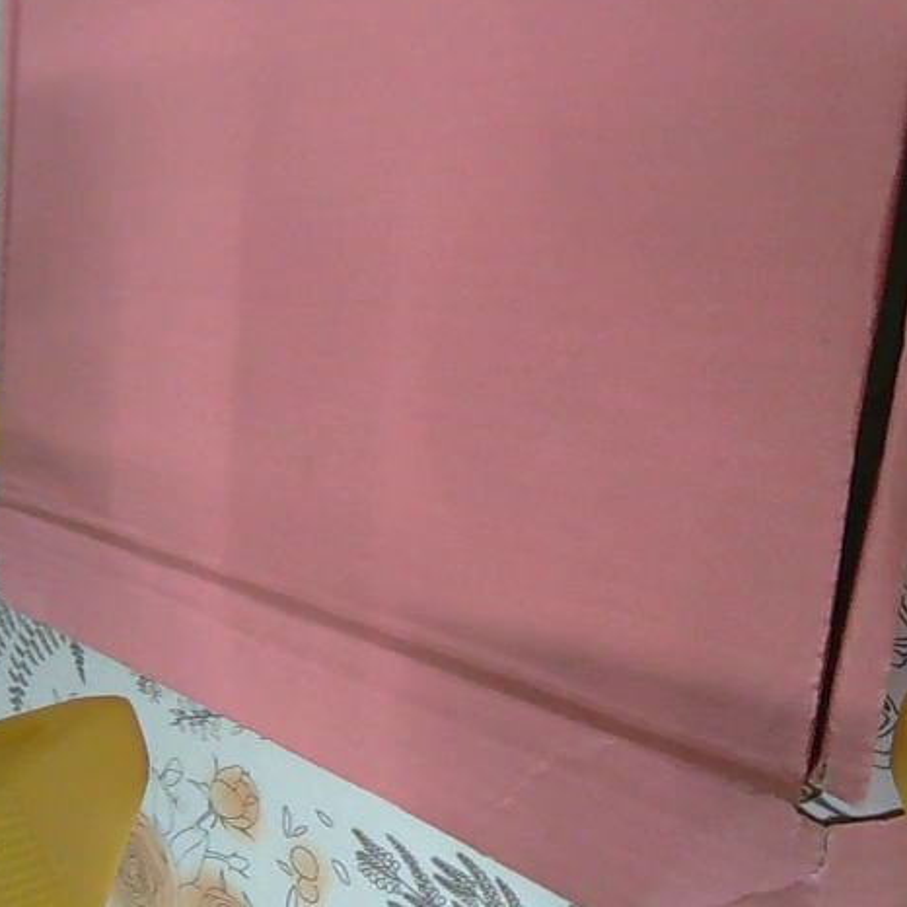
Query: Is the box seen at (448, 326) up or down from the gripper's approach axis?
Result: up
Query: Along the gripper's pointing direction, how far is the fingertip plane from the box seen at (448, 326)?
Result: 4.0 cm
